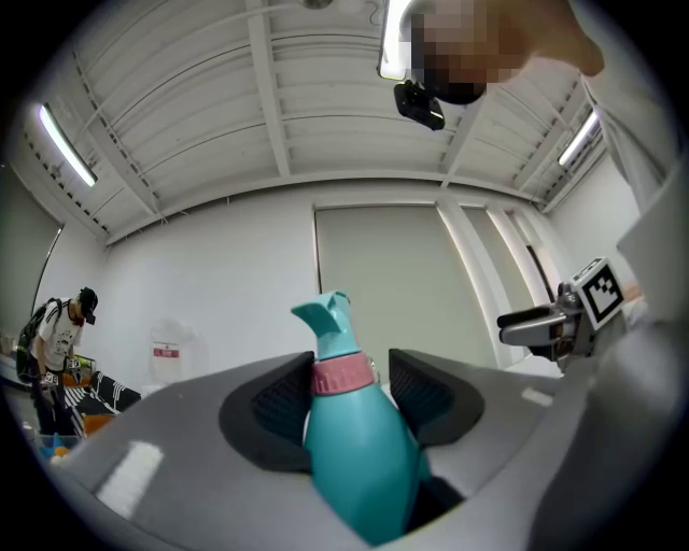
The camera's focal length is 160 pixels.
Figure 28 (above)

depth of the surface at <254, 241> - 1.3 metres
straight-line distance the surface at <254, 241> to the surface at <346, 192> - 1.0 metres
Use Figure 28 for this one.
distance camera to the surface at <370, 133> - 1.3 metres
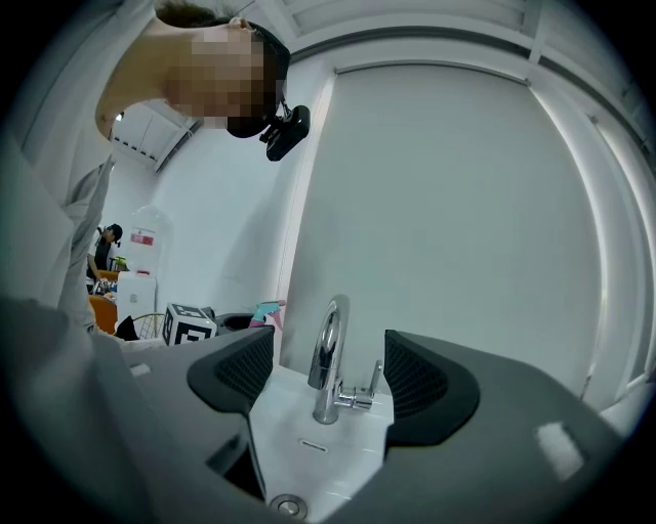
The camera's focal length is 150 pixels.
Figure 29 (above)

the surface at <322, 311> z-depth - 0.5 metres
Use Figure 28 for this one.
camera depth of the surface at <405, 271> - 1.4 metres
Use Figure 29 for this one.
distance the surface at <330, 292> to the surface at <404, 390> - 0.4 metres
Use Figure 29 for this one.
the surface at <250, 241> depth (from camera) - 0.4 metres
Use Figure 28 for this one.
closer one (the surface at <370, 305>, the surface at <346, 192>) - the surface at <370, 305>
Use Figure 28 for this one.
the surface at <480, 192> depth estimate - 1.8 metres
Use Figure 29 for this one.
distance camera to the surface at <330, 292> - 0.5 metres
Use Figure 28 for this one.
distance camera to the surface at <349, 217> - 1.7 metres
